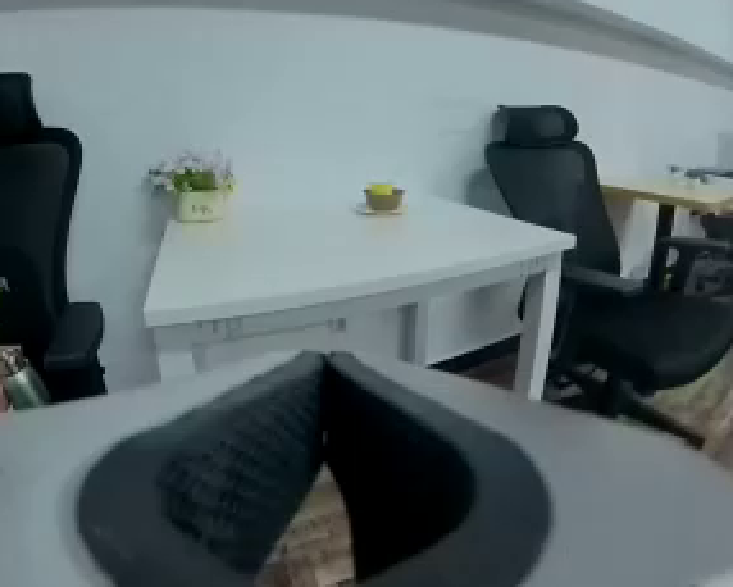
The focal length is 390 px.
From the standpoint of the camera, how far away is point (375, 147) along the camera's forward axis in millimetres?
1153

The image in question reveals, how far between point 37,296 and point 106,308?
23.7cm

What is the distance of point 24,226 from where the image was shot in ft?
2.377

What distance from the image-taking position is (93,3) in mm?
664

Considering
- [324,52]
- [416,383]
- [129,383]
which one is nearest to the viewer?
[416,383]

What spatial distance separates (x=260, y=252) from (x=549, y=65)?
143.2cm

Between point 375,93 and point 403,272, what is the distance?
737 millimetres

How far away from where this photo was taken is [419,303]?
140.0 cm

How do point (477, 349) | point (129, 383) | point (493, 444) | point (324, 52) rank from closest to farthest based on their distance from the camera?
point (493, 444) < point (324, 52) < point (129, 383) < point (477, 349)

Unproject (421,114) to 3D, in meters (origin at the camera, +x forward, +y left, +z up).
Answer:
(1.176, -0.194, 0.579)

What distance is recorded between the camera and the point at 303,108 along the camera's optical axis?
1.014m

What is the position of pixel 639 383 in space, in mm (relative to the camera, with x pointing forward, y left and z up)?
(855, -628, -243)

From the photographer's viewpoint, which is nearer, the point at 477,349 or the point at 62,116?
the point at 62,116

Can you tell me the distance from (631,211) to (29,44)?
2.734m

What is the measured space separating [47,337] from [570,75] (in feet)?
6.840

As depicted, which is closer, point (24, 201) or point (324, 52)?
point (24, 201)

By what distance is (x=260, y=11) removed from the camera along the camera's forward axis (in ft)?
2.785

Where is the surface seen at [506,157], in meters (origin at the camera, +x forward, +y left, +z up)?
(1.223, -0.483, 0.434)

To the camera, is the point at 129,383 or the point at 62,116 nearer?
the point at 62,116

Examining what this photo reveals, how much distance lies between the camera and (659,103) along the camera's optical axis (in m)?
1.792

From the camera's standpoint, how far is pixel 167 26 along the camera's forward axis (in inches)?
30.31

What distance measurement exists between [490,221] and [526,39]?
0.924 m

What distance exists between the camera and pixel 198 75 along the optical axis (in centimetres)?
85.9
